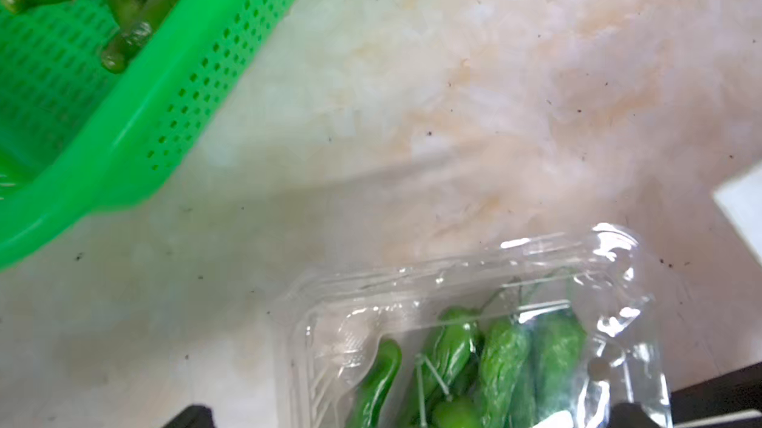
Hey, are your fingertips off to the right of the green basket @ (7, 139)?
yes
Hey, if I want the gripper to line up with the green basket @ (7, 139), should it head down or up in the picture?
up
